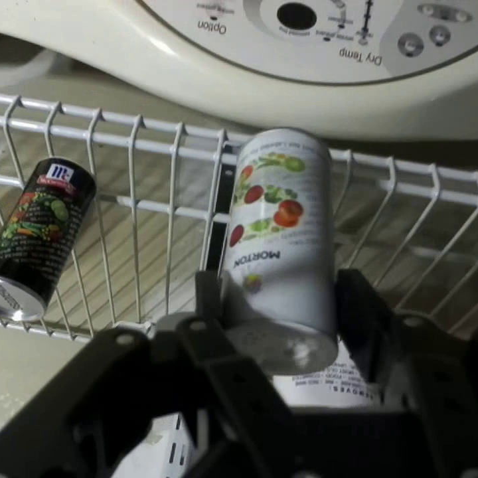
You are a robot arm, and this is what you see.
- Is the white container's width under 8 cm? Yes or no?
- Yes.
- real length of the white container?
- 9.7 cm.
